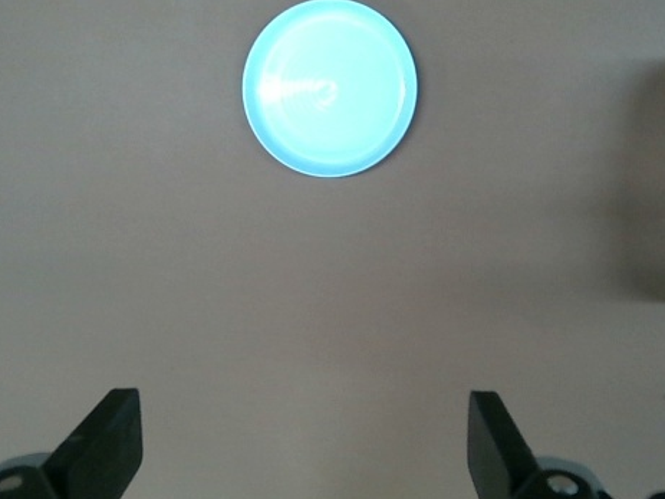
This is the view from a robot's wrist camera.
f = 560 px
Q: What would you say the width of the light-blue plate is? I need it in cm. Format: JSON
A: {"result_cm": 18.8}
